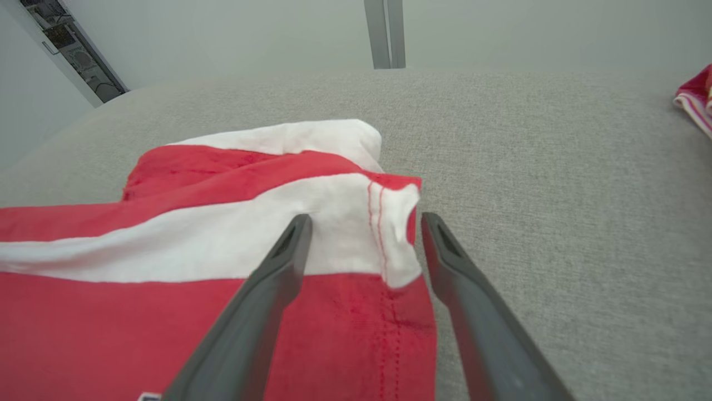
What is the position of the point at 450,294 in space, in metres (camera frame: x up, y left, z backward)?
(-0.027, -0.028, -0.079)

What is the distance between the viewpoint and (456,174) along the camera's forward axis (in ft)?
0.602

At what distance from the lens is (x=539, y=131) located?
200 millimetres

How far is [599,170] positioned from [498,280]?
0.106 meters

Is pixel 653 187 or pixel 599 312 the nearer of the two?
pixel 599 312

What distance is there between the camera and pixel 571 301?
123mm

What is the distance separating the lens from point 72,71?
742 mm

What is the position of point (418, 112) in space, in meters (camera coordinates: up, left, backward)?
(0.078, -0.056, -0.244)

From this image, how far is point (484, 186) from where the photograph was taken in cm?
17.3

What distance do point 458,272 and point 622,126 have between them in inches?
8.28

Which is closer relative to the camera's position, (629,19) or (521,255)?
(521,255)

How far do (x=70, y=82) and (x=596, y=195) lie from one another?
3.853 feet

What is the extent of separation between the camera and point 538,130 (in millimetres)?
201

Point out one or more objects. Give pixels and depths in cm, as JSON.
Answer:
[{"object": "grey fabric-covered desk", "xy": [557, 166], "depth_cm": 17.5}]

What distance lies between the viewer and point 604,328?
0.113 metres

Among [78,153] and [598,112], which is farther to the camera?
[78,153]

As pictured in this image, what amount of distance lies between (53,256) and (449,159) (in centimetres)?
24.7

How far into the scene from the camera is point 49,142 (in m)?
0.409
